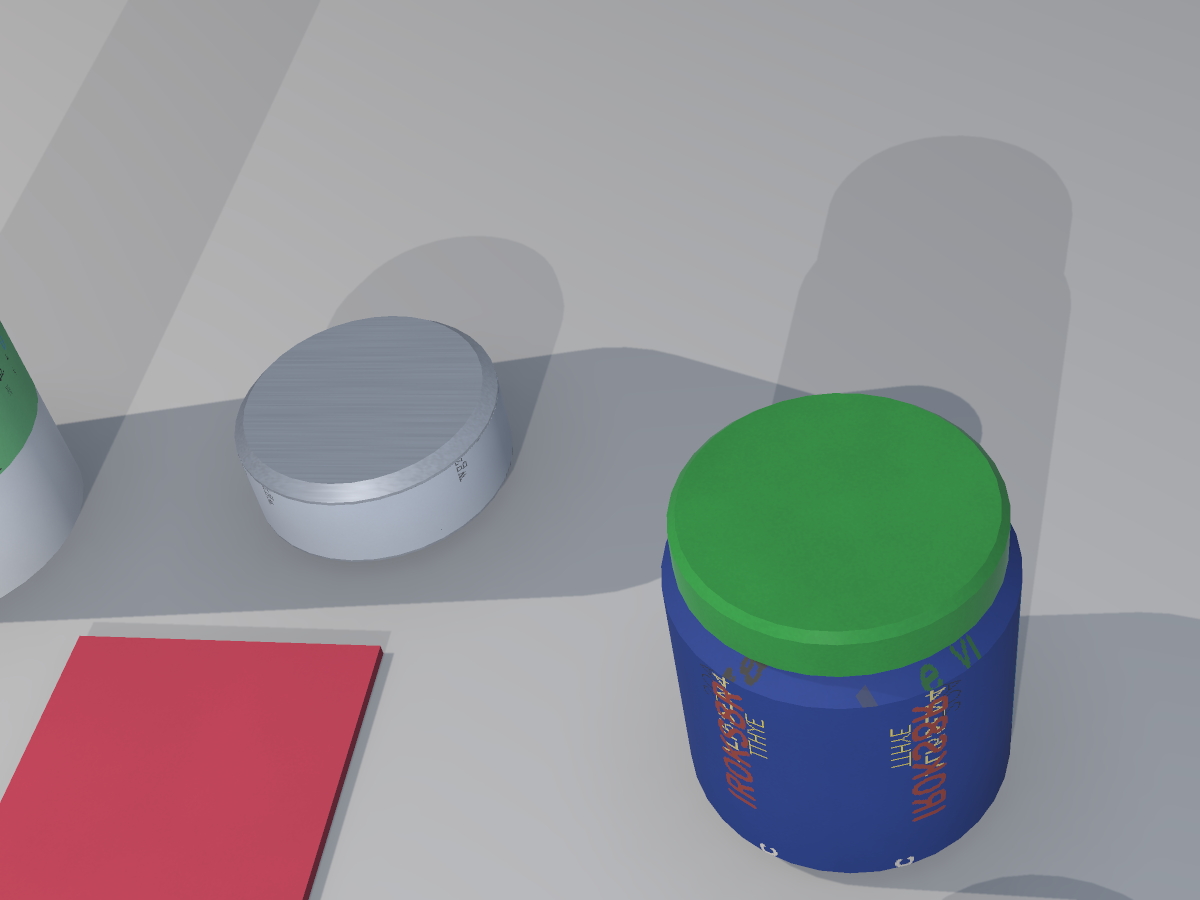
Is the separation between the jar at (845, 628) and the camera under 60 centimetres? -> Yes.
As seen in the photo, which lies farther from the camera: the can at (375, 438) or the spot at pixel (373, 286)? -> spot at pixel (373, 286)
Estimate the camera's range to the spot at pixel (322, 517). Answer in cm. -> 47.3
In the actual world, the can at (375, 438) is how far from the jar at (845, 628)? Answer in cm. -> 19.7
Estimate depth: the spot at pixel (373, 339). Answer in cm. -> 51.2
Find the distance between the spot at pixel (794, 573) and the camera. Answer in cm. -> 33.9
